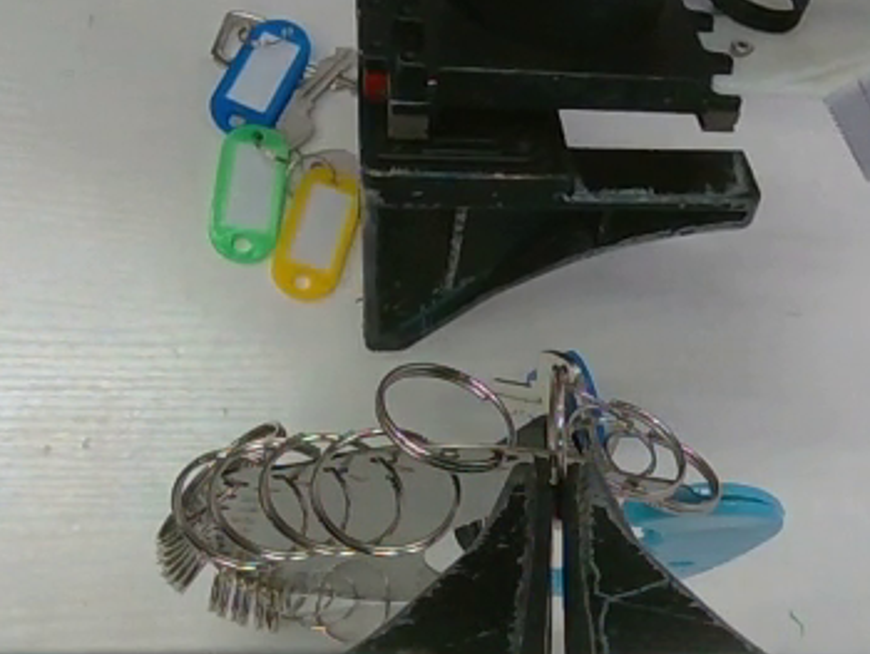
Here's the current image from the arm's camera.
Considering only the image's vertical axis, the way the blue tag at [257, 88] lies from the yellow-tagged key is up.
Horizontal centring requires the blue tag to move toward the right.
